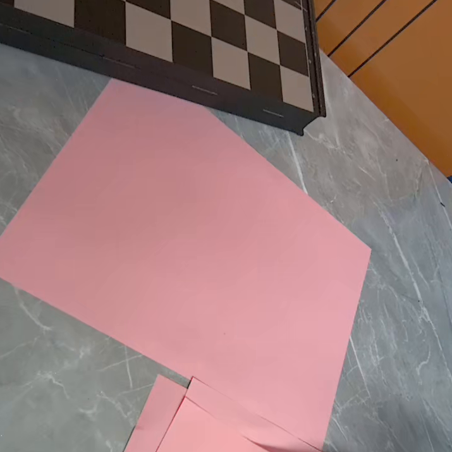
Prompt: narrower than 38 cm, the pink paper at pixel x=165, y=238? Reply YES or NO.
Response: YES

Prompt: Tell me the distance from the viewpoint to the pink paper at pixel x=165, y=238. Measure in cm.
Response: roughly 33.7 cm

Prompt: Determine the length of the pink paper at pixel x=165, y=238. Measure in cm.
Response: roughly 29.3 cm

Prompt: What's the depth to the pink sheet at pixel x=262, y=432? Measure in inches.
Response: roughly 13.7 in

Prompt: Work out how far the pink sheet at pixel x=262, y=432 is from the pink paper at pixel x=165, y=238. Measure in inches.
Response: roughly 6.6 in

